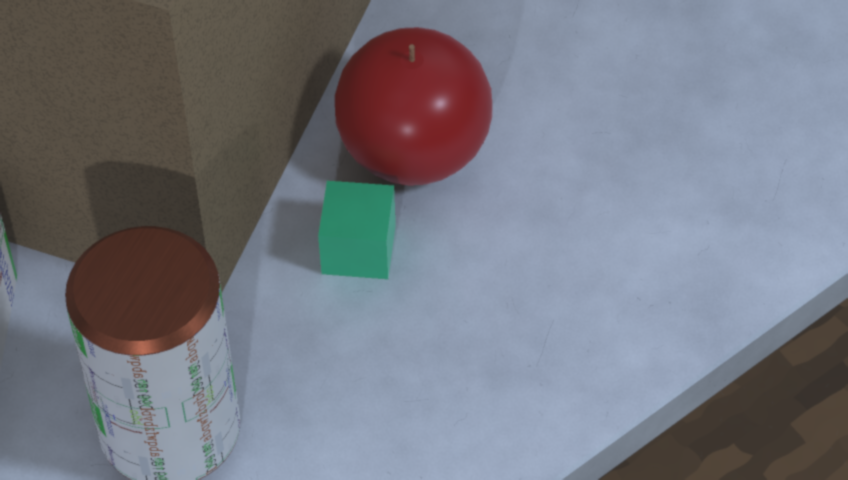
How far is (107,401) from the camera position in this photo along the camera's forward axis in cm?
105.8

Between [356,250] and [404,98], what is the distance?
76mm

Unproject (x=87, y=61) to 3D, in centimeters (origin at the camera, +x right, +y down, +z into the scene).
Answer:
(-14.5, -7.7, 104.2)

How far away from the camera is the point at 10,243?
3.917 feet

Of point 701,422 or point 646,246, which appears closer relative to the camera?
point 646,246

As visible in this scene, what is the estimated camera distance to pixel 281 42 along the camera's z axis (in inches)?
45.27

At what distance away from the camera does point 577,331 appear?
1160mm

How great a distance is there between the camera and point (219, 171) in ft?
3.66

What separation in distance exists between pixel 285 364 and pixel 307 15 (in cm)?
17.0

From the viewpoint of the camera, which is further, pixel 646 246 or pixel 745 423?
pixel 745 423

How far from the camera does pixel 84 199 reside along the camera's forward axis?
1135 mm

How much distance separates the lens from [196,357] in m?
1.03

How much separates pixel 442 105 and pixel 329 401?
0.495 feet

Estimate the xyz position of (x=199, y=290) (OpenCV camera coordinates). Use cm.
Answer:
(-9.5, 2.1, 102.9)

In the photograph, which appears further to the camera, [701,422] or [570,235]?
[701,422]

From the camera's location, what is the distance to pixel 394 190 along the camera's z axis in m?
1.21

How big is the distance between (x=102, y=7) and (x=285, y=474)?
0.24m
